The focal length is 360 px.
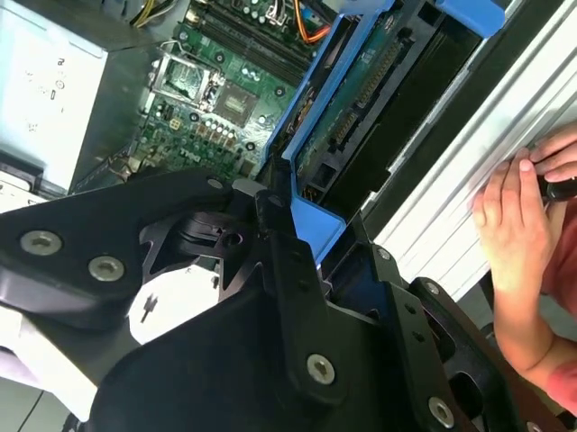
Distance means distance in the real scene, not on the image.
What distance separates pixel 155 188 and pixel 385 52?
0.272ft

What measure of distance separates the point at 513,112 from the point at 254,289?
0.478 meters

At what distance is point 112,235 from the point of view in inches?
2.93

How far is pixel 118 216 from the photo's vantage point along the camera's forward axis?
8.0 centimetres

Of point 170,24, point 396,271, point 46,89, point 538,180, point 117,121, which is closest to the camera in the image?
point 396,271

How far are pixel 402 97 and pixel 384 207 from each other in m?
0.192

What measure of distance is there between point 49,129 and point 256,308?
29.5cm

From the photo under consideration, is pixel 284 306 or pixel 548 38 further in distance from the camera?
pixel 548 38

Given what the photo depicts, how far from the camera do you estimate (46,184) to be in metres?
0.312

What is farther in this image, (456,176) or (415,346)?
(456,176)

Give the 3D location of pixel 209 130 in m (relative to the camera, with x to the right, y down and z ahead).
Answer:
(-0.093, -0.102, 0.431)

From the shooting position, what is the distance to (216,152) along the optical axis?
17.48 inches

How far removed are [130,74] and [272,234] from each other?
302 mm

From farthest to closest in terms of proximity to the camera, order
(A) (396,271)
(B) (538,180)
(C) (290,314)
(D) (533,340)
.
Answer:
(D) (533,340), (B) (538,180), (A) (396,271), (C) (290,314)

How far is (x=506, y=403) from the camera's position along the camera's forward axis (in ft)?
0.271

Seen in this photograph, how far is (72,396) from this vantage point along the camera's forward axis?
0.063 meters

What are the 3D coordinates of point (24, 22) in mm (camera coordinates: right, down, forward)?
(-186, -136, 251)

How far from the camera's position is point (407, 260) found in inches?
21.52

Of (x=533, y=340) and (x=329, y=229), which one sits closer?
(x=329, y=229)

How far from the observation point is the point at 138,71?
344 millimetres

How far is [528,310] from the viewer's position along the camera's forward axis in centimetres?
53.7

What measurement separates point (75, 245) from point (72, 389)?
2.6cm

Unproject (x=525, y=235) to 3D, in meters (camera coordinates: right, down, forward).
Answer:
(0.307, 0.027, 0.456)
